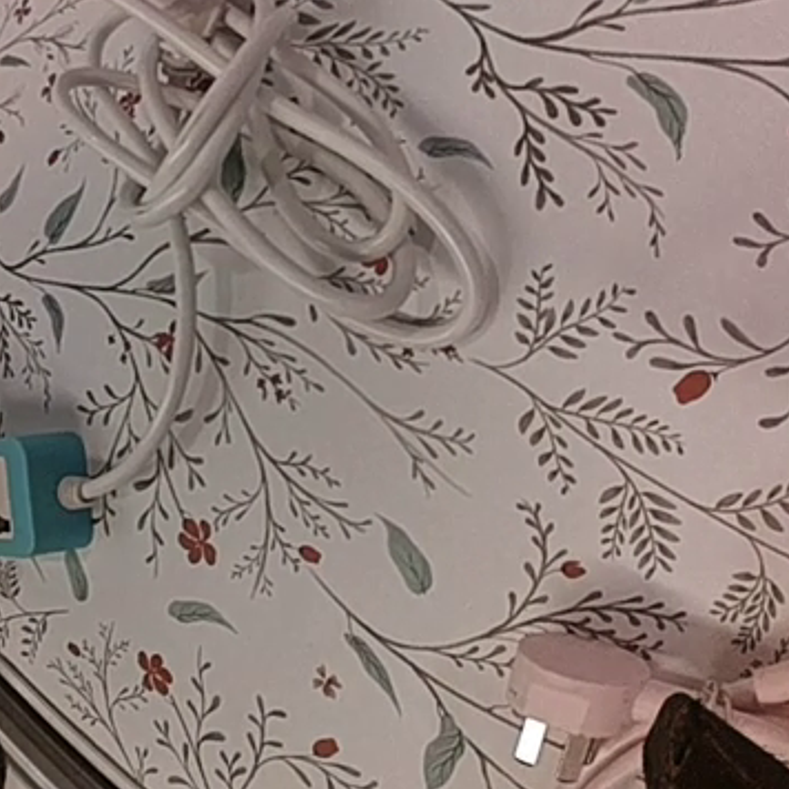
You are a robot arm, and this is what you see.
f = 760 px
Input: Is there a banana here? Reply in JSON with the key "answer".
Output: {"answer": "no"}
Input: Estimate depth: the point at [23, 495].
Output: Around 27.7 cm.
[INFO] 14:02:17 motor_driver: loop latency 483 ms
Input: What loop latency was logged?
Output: The logged loop latency was 483 ms.
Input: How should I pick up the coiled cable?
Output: Gently, by the whole bundle.
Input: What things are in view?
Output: A coiled white cable attached to a teal block, a pink plug with its cord, and a dark object at the edge, all on a floral surface.
